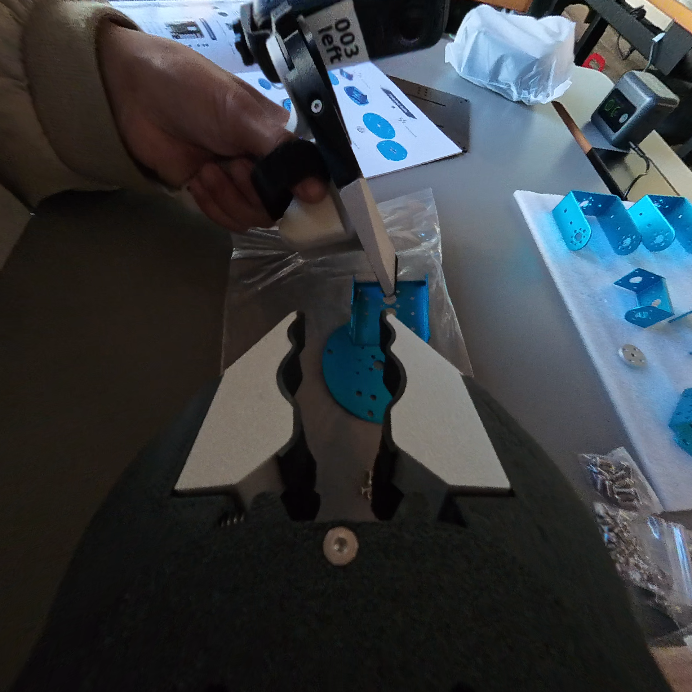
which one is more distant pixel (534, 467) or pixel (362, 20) pixel (362, 20)
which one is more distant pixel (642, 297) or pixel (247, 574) pixel (642, 297)
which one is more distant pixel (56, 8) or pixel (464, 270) pixel (464, 270)
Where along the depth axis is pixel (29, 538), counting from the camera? 13.9 centimetres
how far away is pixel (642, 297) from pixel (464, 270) 17.3 centimetres
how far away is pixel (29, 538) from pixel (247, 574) 17.4 centimetres
